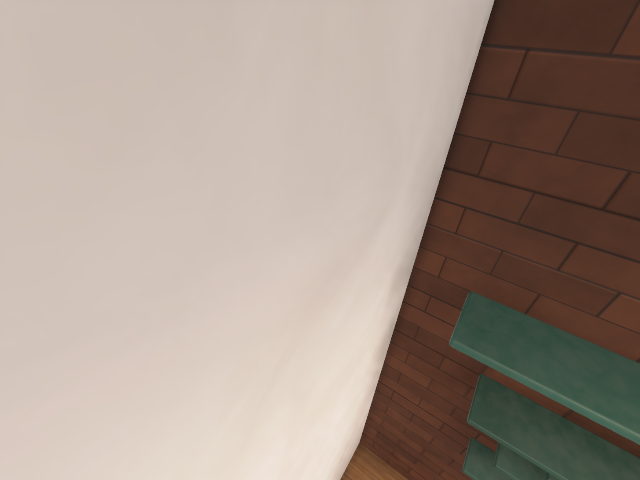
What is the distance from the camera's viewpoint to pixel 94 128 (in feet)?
0.43

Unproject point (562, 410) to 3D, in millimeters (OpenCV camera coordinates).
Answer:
(866, 609, 1058)

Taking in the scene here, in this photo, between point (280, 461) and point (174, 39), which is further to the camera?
point (280, 461)

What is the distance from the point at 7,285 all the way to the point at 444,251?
1.04 meters

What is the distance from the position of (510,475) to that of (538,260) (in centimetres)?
75.3

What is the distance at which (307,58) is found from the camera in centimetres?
22.4

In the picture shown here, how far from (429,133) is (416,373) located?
4.044ft

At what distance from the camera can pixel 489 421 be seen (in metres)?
0.94

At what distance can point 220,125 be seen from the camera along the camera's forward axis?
0.18 m

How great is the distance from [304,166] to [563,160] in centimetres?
73.0

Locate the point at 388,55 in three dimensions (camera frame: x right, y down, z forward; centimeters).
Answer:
(7.6, -20.5, 32.8)

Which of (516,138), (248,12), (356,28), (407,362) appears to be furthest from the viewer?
(407,362)

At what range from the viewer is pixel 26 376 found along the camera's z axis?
0.475ft

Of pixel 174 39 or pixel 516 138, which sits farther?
pixel 516 138

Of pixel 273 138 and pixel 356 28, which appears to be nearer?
pixel 273 138

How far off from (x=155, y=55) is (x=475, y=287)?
1.08m

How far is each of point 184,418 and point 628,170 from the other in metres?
0.93

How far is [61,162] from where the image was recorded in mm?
125

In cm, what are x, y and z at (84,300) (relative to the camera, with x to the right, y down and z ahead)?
(-12.3, 3.1, 15.4)

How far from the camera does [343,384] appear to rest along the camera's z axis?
33.25 inches

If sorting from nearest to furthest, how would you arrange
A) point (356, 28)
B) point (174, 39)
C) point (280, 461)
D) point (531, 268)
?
1. point (174, 39)
2. point (356, 28)
3. point (280, 461)
4. point (531, 268)

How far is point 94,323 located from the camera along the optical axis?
163 mm

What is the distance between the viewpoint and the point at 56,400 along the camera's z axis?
0.531 ft
